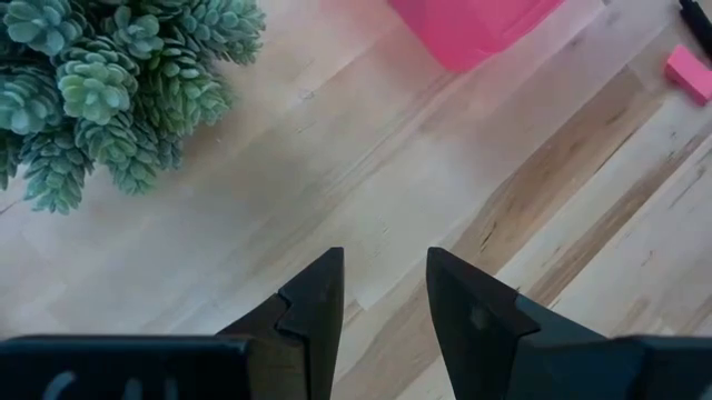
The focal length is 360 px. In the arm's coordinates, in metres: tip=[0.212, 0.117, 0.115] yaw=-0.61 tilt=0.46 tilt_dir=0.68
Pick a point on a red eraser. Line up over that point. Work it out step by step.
Red eraser: pixel (688, 72)
Spot straight below the gripper: (347, 251)
Error right in the picture ≈ 0.272 m
Error up in the picture ≈ 0.139 m
Picture right, in the arm's axes = (cos(yaw), sin(yaw)) = (cos(-0.61), sin(-0.61)) = (0.820, -0.573)
Picture up, in the arm's axes = (-sin(yaw), cos(yaw)) = (0.573, 0.820)
Move = error right × picture right + error up × picture up = 0.272 × (0.820, -0.573) + 0.139 × (0.573, 0.820) = (0.303, -0.042) m
Goal = tip + move = (0.212, 0.117) + (0.303, -0.042) = (0.515, 0.075) m
Length of the move = √(0.303² + (-0.042)²) = 0.306 m
Lined up before moving (within 0.02 m)? 0.306 ≥ 0.02, so no
